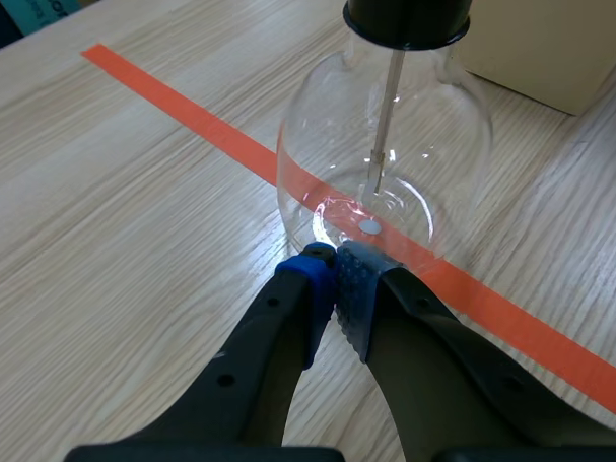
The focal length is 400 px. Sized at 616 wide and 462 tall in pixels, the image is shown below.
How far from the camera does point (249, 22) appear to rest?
338mm

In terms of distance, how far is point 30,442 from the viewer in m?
0.164

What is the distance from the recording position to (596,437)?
0.061 metres

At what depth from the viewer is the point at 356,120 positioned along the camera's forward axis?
140mm

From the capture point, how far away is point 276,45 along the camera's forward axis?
318mm

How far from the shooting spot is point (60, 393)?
0.175 meters

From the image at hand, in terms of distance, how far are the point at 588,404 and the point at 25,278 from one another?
10.87 inches

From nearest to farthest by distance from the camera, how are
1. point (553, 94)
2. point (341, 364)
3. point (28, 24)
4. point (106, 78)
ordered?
point (341, 364)
point (553, 94)
point (106, 78)
point (28, 24)

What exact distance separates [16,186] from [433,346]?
26.7 cm

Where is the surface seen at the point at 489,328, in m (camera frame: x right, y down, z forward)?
(0.085, 0.046, 0.186)

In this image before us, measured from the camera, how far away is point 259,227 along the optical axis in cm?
22.1

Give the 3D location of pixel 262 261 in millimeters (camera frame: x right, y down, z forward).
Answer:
(-24, 16, 209)

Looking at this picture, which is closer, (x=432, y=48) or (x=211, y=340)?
(x=432, y=48)

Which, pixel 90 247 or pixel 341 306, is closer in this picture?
pixel 341 306

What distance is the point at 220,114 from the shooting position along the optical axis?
0.905 feet

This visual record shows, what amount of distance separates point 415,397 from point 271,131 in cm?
20.5

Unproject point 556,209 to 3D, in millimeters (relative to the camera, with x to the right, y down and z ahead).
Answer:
(140, -12, 224)

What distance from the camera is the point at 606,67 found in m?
0.238

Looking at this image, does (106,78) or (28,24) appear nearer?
(106,78)

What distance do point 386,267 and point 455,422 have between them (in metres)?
0.048

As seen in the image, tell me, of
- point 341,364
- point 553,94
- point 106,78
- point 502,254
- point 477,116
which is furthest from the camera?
point 106,78

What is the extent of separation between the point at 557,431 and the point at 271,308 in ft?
0.206

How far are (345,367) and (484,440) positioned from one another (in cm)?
11.0
